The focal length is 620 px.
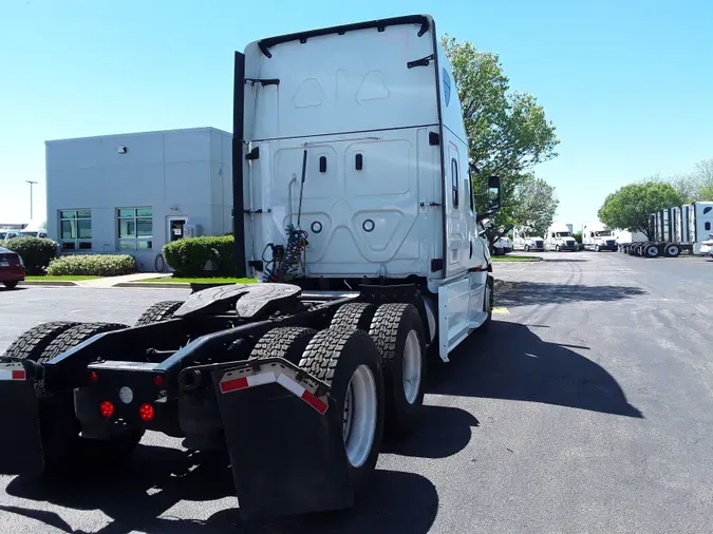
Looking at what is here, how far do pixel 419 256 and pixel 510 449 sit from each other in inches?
107

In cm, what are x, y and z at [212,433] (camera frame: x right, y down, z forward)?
(-85, 98, 365)

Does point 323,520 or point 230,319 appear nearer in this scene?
point 323,520

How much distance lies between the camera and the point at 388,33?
22.7 ft

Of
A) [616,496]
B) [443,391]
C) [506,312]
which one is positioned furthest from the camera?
[506,312]

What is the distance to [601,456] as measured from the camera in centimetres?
458

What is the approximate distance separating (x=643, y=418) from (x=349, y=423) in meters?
3.02

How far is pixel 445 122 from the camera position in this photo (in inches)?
275

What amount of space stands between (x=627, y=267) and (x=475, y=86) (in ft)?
58.9

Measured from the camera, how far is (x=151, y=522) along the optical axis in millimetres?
3578

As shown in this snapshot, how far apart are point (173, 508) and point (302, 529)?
33.9 inches

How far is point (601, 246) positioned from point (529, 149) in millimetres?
50664

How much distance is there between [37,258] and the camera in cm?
2578

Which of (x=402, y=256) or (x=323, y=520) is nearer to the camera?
(x=323, y=520)

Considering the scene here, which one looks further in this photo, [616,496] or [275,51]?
[275,51]

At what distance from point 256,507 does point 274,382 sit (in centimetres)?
68

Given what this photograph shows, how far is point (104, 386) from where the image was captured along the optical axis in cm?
366

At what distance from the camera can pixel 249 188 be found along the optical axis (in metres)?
7.44

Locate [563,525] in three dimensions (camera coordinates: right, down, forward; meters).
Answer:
(1.17, 1.46, 3.50)

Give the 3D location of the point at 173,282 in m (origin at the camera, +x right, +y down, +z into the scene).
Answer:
(-5.96, 0.50, 20.20)

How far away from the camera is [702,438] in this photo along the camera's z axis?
16.4ft

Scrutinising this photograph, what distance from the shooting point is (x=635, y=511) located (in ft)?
12.1

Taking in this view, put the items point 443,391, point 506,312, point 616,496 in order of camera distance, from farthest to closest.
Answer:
point 506,312 > point 443,391 > point 616,496
